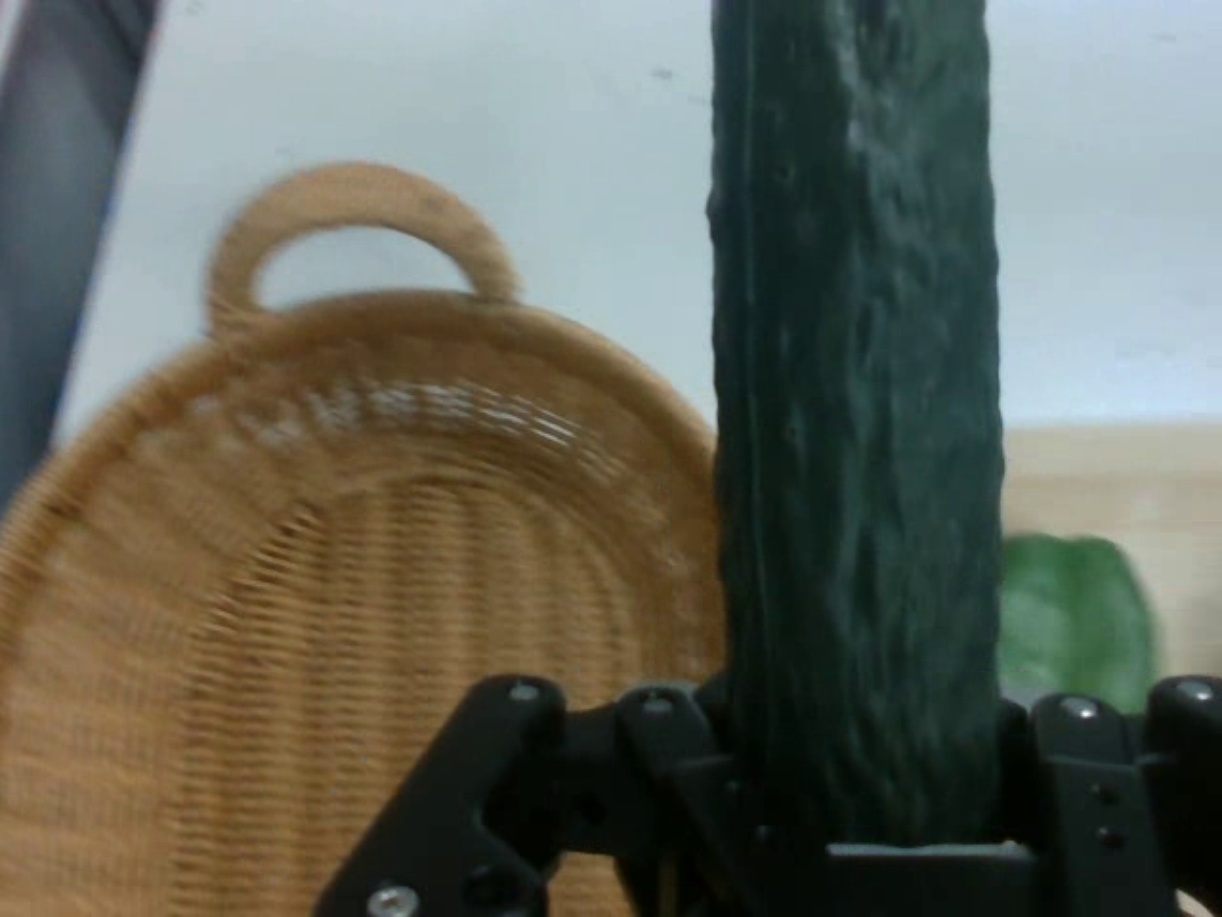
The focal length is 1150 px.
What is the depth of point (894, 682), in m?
0.123
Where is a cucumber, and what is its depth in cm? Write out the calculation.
Location: (858, 423)
Opposite edges: (719, 425), (1001, 416)
Size in pixels = √((1001 - 719)² + (425 - 416)²) = 282 px
True size ≈ 3.1 cm
Distance from the camera = focal length × true size / size in pixels = 1150 × 3.1 / 282 = 12.6 cm
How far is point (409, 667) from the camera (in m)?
0.430
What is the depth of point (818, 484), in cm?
12.3
